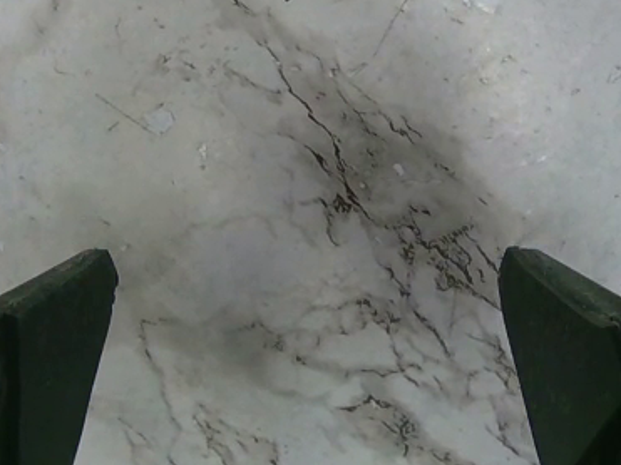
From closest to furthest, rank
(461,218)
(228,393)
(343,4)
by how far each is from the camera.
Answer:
(343,4)
(461,218)
(228,393)

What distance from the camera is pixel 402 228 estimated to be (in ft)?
0.591

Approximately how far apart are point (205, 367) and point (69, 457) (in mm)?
71

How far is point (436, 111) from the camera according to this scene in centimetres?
16.8

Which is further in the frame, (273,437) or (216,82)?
(273,437)

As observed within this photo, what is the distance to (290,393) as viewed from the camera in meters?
0.201

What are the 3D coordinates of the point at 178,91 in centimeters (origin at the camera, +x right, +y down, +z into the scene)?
(-3.4, -3.6, 16.7)

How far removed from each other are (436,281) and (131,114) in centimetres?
9.4

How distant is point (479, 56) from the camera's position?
16.2 cm

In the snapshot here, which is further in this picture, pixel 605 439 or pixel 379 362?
pixel 379 362

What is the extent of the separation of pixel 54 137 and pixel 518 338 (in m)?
0.125

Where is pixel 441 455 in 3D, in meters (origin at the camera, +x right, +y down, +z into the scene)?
(0.041, 0.069, 0.208)

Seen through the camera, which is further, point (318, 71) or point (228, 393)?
point (228, 393)

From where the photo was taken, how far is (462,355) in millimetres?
195

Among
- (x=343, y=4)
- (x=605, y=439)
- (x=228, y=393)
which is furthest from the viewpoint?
(x=228, y=393)

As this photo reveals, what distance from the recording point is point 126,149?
0.173m

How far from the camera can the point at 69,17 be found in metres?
0.161

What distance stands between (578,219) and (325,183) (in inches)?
2.77

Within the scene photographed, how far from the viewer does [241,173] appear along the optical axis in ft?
0.575

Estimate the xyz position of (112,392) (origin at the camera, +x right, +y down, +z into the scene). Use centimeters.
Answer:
(-5.8, 4.7, 20.2)

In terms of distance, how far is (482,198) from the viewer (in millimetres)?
177

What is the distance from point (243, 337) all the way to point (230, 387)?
1.8cm

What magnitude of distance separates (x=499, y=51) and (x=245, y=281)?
0.303ft
